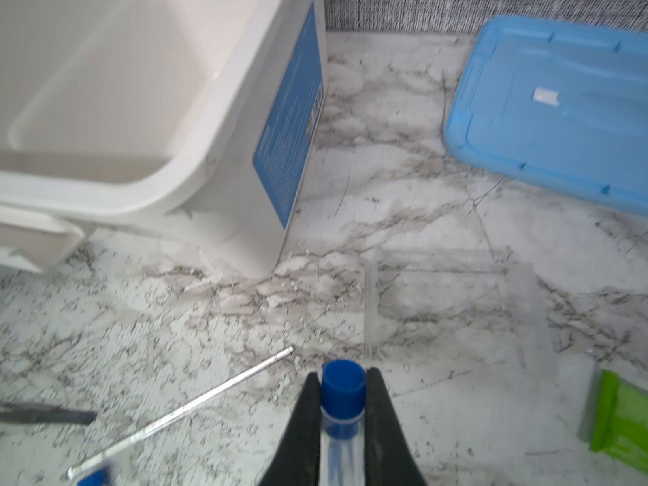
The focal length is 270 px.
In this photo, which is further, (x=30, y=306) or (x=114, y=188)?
(x=30, y=306)

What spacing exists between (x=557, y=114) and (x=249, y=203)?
1.166 feet

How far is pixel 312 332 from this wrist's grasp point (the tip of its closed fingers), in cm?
15.5

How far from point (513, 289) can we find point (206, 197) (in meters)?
0.254

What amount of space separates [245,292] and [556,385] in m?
0.271

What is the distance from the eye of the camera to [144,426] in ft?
0.786

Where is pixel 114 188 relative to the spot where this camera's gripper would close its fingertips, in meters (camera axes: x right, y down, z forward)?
(-0.088, -0.068, 0.017)

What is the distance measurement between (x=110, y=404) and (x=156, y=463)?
6.6cm

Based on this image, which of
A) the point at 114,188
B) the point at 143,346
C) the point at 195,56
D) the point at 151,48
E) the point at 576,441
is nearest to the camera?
the point at 114,188

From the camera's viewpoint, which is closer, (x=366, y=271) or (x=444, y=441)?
(x=444, y=441)

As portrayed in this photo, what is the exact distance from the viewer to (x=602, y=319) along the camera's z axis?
0.216 meters

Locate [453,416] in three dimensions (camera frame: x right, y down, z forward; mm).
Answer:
(99, 124, 207)

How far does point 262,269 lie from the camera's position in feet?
0.825

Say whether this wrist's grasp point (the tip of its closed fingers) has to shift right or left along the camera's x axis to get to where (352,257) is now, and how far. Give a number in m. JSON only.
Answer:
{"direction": "right", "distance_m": 0.026}

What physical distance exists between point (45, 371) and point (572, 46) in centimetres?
68.6

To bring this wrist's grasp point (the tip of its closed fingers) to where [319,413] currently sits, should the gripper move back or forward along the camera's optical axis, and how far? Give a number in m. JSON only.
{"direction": "back", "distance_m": 0.019}

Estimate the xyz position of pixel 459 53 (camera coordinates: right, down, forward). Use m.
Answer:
(0.190, -0.250, 0.364)

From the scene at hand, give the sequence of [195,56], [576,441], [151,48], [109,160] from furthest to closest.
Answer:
1. [195,56]
2. [151,48]
3. [109,160]
4. [576,441]

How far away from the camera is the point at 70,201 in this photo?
0.376 ft

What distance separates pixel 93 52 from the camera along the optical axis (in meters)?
0.265

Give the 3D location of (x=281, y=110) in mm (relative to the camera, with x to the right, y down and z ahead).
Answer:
(-34, -100, 216)

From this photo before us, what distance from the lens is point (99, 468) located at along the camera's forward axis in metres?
0.233

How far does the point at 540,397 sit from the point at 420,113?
0.971 ft

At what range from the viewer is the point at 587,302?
0.222 metres

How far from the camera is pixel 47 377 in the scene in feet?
0.883

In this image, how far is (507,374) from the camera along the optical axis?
0.694 feet
